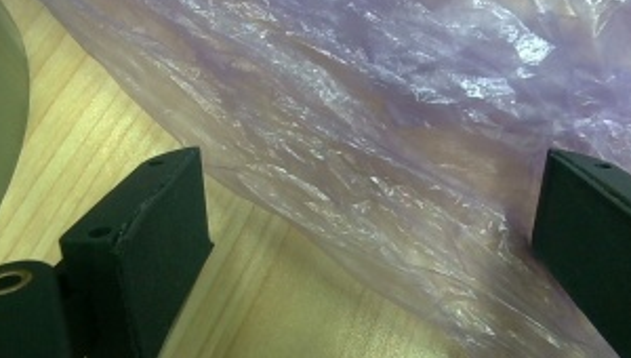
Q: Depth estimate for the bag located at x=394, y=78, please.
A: Maybe 10.1 centimeters.
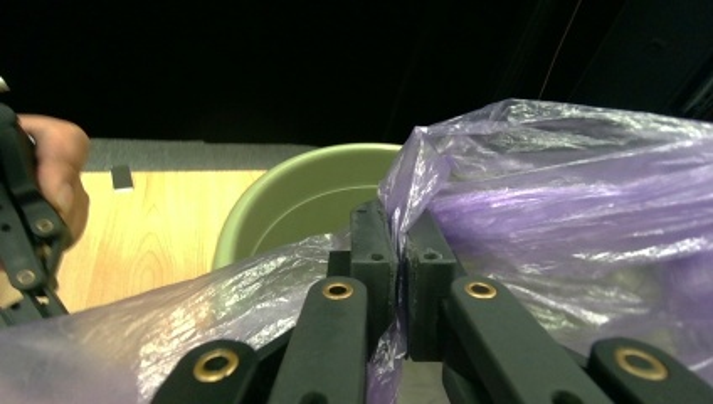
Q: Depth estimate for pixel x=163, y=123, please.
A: Maybe 130.4 centimeters.
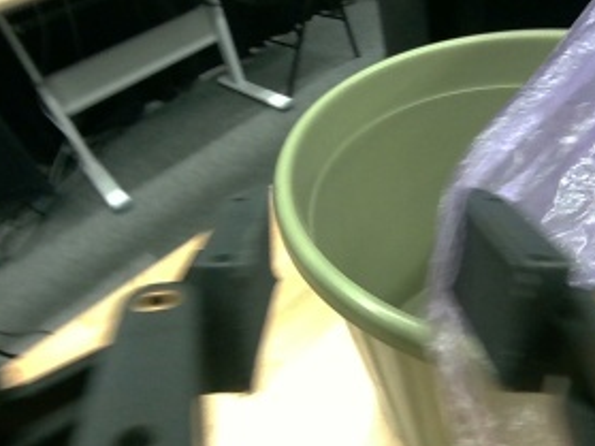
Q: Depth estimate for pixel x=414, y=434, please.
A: Maybe 24.8 centimeters.
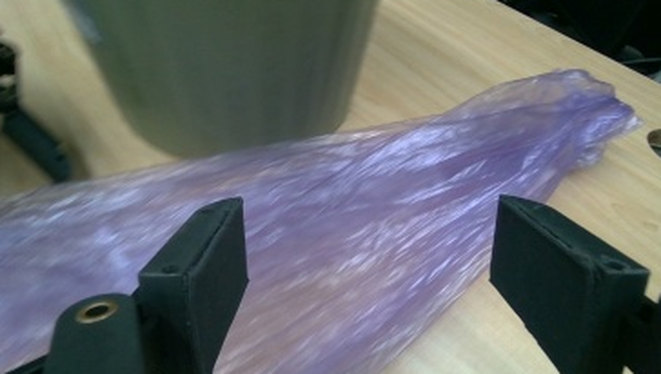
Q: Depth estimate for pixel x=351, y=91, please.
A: Maybe 25.5 centimeters.
